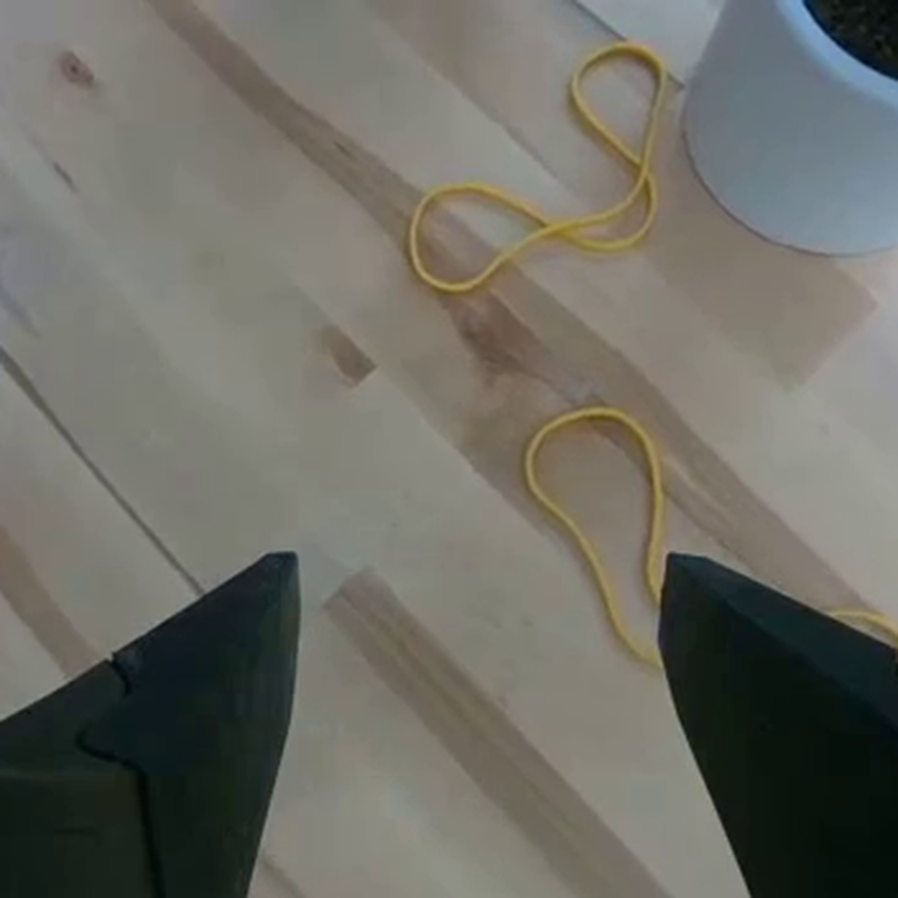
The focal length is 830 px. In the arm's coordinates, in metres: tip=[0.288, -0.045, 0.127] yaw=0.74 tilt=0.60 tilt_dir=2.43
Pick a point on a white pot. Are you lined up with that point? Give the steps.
White pot: at (838, 151)
Going straight down, the gripper lands at: (490, 631)
Offset right in the image ≈ 0.095 m
Offset up in the image ≈ 0.125 m
Image right, in the arm's axes = (cos(yaw), sin(yaw)) = (cos(0.74), sin(0.74)) = (0.738, 0.674)
Image up, in the arm's axes = (-sin(yaw), cos(yaw)) = (-0.674, 0.738)
Move = offset right × image right + offset up × image up = 0.095 × (0.738, 0.674) + 0.125 × (-0.674, 0.738) = (-0.014, 0.156) m
Target = tip + move = (0.288, -0.045) + (-0.014, 0.156) = (0.274, 0.111) m
Length of the move = √((-0.014)² + 0.156²) = 0.157 m
Lined up (within 0.02 m)? 0.157 ≥ 0.02, so no
